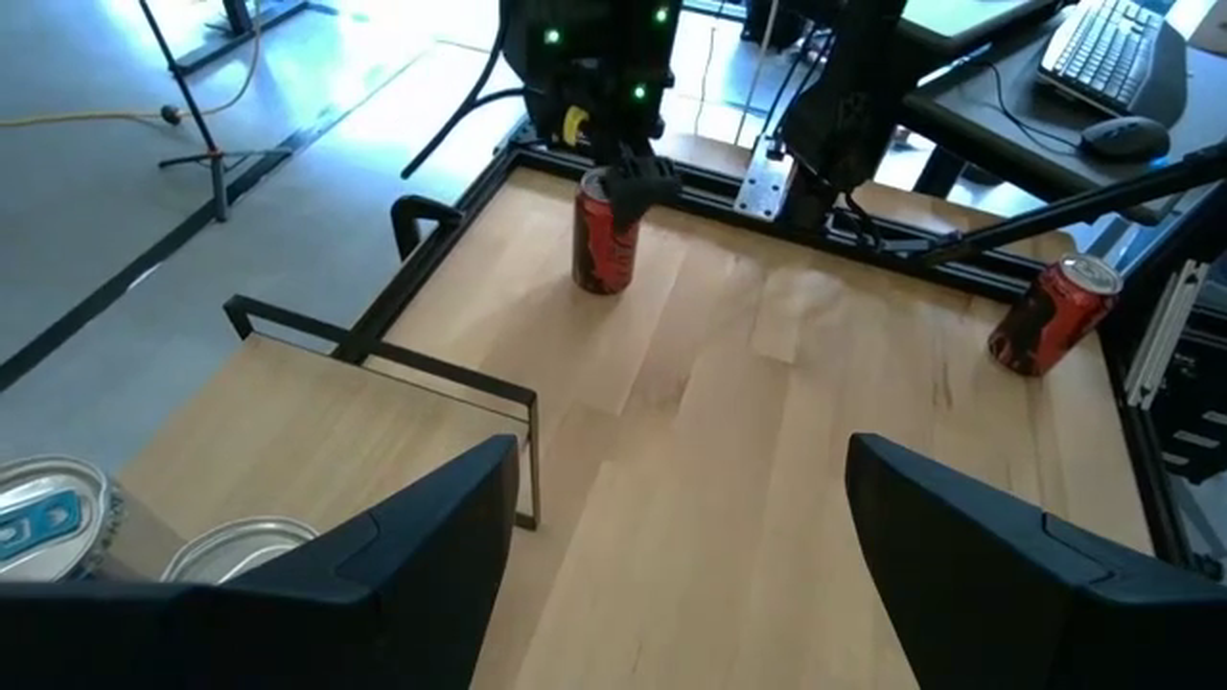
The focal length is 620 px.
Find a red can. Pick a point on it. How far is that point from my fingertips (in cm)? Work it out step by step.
Where the fingertips would meet: at (676, 460), depth ≈ 11.0 cm
Red can: at (1066, 303), depth ≈ 57.2 cm
Ahead = object depth − fingertip depth = 57.2 − 11.0 = 46.2 cm
Right of the fingertips ≈ 40.7 cm
Down from the fingertips ≈ -6.4 cm
Distance = √(ahead² + right² + down²) = √(46.2² + 40.7² + (-6.4)²) = 61.9 cm
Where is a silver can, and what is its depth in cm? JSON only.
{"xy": [236, 547], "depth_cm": 18.9}
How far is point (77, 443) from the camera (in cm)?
137.4
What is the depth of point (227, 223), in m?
1.887
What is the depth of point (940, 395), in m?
0.619
